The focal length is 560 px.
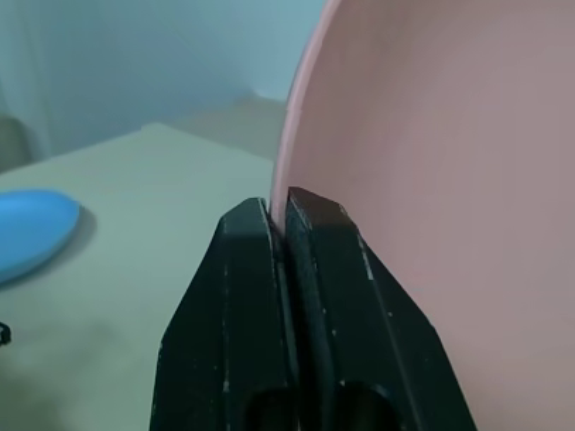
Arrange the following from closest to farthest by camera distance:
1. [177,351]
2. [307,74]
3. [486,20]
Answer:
1. [177,351]
2. [307,74]
3. [486,20]

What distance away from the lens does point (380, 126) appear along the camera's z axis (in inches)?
4.61

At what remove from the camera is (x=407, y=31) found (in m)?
0.115

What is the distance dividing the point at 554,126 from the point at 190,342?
0.114 m

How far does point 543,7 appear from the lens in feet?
0.441

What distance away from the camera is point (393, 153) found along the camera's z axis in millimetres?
120

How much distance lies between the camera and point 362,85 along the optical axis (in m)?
0.110

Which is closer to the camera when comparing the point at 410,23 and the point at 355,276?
the point at 355,276

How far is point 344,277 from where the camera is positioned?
71 millimetres

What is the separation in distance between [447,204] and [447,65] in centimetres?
3.1

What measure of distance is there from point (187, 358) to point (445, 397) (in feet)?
0.092

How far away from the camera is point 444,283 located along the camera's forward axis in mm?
128

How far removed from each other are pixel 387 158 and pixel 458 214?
2.3cm

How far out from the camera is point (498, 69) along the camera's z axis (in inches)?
5.20

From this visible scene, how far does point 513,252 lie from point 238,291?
0.092m

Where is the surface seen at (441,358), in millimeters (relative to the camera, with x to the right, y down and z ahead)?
(17, 16, 66)

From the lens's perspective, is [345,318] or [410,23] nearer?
[345,318]

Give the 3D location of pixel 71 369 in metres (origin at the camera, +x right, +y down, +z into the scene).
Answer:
(-0.150, 0.107, 0.379)

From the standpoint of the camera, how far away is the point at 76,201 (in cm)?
64.1

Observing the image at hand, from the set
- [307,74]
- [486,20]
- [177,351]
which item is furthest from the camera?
[486,20]

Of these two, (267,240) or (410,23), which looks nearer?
(267,240)

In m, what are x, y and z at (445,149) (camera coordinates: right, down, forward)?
(0.035, -0.015, 0.127)
